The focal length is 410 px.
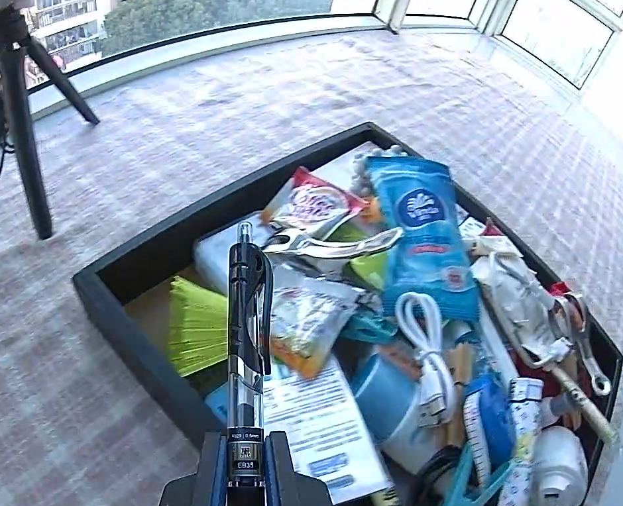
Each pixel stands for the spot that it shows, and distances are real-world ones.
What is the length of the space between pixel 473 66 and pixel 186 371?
96.2cm

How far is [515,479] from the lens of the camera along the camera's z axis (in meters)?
0.185

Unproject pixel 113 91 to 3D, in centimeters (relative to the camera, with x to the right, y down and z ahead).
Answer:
(-22.8, -21.0, 43.0)

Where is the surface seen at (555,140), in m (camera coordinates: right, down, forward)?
(0.512, -0.258, 0.724)

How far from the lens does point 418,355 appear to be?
8.30 inches

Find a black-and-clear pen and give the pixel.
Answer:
(247, 393)

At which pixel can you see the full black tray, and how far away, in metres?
(148,353), 0.194 metres

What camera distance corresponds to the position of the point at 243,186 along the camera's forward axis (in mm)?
293

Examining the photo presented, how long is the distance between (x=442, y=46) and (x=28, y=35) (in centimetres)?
92.1

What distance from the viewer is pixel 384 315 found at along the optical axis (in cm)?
23.5

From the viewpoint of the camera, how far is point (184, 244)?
27.2 centimetres

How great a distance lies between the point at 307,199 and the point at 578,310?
22.1cm

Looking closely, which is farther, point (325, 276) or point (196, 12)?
point (196, 12)

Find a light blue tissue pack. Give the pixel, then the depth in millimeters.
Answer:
(426, 234), 256 millimeters

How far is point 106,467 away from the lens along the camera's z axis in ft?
0.615

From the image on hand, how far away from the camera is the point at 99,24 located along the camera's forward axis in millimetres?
401

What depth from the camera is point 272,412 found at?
19.0cm

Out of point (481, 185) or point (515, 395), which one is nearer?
point (515, 395)

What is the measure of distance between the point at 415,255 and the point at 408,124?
0.335 m

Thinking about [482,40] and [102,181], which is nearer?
[102,181]
